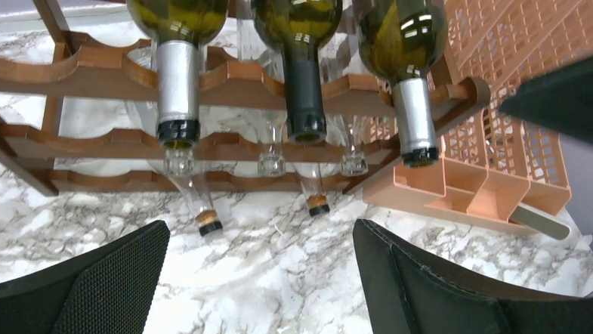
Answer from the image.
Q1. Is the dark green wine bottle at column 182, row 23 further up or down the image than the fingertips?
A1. The dark green wine bottle at column 182, row 23 is further up in the image.

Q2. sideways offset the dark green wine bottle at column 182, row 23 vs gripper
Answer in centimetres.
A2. The TCP must translate sideways to align with the dark green wine bottle at column 182, row 23, by 5.5 centimetres left.

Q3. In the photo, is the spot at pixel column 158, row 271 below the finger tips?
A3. Yes.

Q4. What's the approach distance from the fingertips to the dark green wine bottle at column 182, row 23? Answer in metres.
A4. Depth-wise, along the approach, the dark green wine bottle at column 182, row 23 lies in front of the fingers by 0.144 metres.

